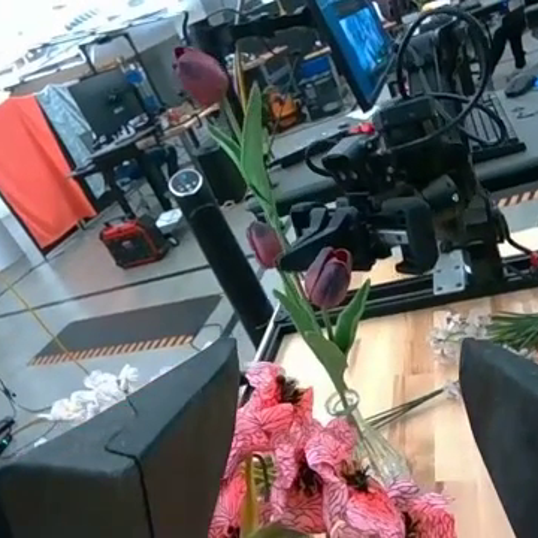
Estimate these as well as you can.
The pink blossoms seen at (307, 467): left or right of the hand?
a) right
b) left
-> b)
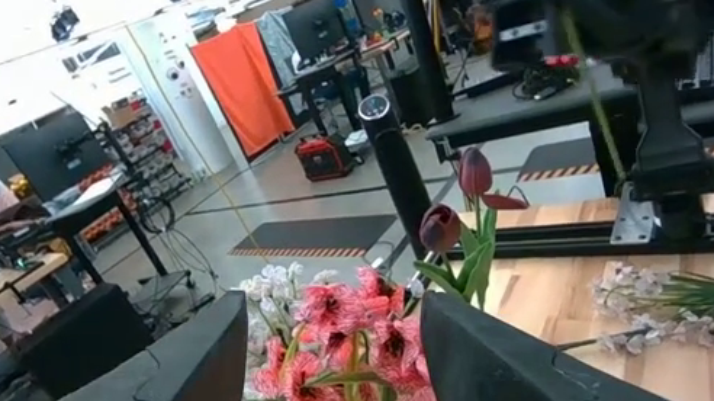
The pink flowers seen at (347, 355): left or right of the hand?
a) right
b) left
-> a)
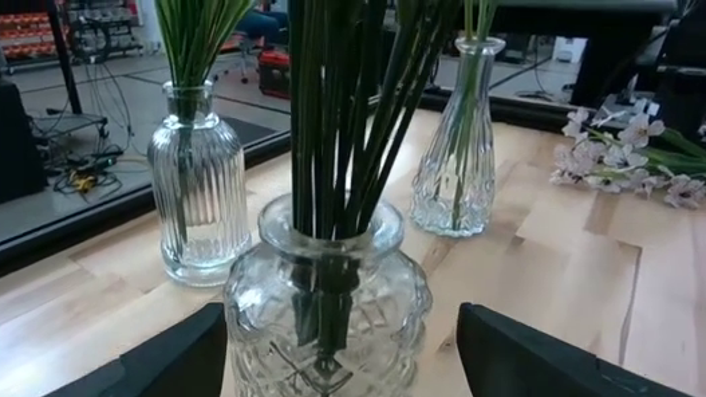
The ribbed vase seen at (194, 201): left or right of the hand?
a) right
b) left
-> b)
